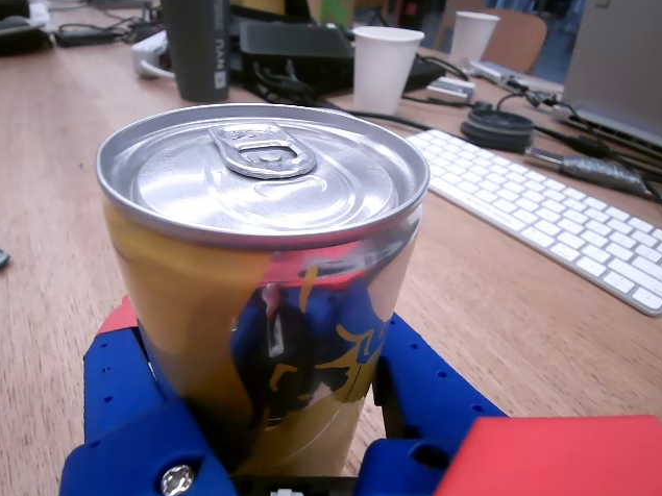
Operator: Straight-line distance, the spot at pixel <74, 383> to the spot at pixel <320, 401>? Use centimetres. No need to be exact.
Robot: Around 15 cm
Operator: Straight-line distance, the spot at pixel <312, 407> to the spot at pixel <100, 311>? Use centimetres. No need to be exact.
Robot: Around 17 cm
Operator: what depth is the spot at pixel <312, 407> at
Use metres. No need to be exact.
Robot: Around 0.08 m
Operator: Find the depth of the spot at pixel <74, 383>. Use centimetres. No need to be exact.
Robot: Around 16 cm
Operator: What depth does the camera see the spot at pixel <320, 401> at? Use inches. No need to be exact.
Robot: Around 3 in
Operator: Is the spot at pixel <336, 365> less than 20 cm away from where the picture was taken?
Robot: Yes
